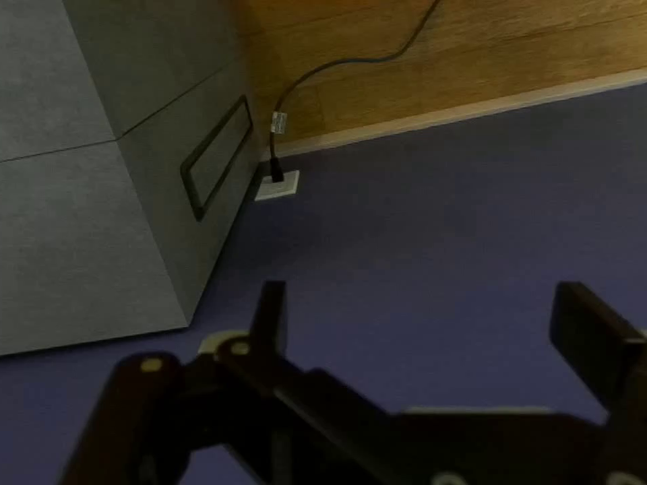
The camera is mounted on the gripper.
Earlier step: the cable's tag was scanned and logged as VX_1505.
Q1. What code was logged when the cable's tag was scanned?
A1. The tag was logged as VX_1505.

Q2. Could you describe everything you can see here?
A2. A grey cabinet with a dark rectangular handle stands at the left, next to a wood-grain surface and a plain bluish-purple surface. A black cable with a small tag runs across the wood to a white square fitting by the cabinet. The dark jaws of a gripper reach in from the bottom of the view.

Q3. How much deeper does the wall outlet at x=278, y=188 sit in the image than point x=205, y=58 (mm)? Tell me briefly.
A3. Subtracting the depth of point x=205, y=58 from that of the wall outlet at x=278, y=188 gives 141 millimetres.

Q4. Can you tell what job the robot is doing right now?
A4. It isn't clear, but the open, empty gripper is near a black cable plugged in beside a grey cabinet.

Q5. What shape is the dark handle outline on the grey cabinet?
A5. A long, thin rectangle

